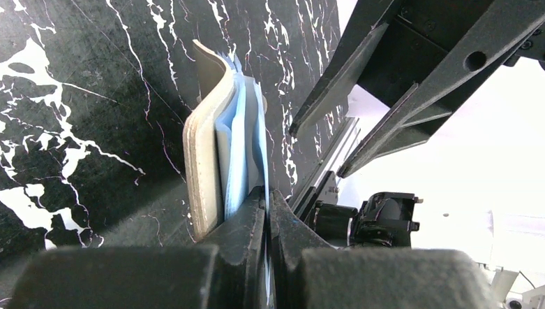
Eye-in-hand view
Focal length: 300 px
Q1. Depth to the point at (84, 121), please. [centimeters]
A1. The camera is 16.9 cm from the point at (84, 121).

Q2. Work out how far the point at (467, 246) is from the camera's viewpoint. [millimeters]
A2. 345 mm, roughly.

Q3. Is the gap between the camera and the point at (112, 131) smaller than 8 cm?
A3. no

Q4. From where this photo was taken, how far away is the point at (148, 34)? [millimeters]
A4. Maybe 202 mm.

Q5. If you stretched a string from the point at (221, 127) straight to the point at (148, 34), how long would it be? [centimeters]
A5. It comes to 14.9 cm.

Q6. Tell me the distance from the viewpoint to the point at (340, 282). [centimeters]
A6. Somewhere near 3.1 cm.

